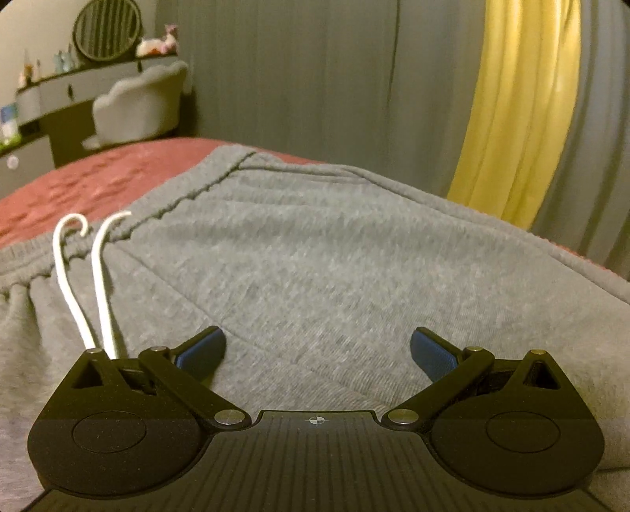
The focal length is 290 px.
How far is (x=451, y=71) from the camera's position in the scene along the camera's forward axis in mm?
737

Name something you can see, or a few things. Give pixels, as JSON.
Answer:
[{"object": "waistband", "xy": [23, 267]}]

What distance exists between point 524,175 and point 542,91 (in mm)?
318

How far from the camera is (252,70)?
104.2 cm

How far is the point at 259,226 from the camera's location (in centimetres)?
19.7

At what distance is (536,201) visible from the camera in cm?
79.6

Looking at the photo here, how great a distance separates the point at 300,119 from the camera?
105.7cm

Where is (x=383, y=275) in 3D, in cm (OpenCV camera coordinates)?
(4.0, 0.6, 18.0)

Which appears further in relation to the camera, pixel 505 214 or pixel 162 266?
pixel 505 214

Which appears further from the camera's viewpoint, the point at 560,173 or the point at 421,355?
the point at 560,173

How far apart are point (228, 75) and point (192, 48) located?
0.347 meters

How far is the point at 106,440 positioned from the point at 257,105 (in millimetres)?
1314

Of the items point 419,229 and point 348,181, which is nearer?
point 419,229

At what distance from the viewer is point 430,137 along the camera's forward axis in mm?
885

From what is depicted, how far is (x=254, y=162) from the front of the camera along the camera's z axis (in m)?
0.266

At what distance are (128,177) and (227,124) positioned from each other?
44.12 inches

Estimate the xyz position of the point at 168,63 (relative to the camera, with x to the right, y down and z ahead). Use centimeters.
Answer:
(-81.5, -109.5, 115.3)

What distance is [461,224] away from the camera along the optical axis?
222 millimetres
